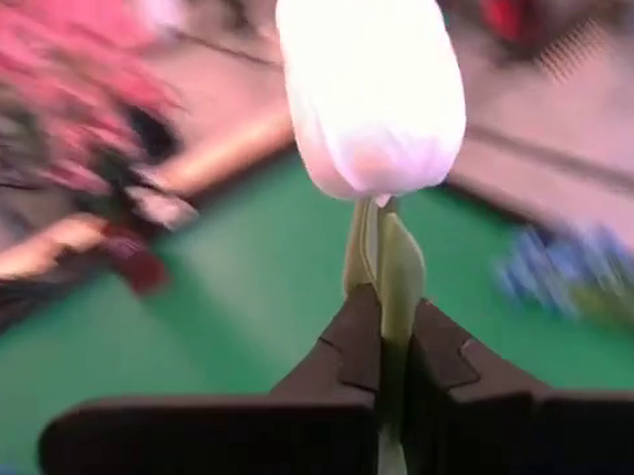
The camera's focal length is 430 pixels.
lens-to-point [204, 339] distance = 50 cm.
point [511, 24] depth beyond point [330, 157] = 267 cm.
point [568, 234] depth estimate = 45 cm.
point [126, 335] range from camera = 54 cm.
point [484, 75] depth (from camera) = 260 cm.
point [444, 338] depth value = 7 cm.
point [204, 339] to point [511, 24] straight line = 307 cm.
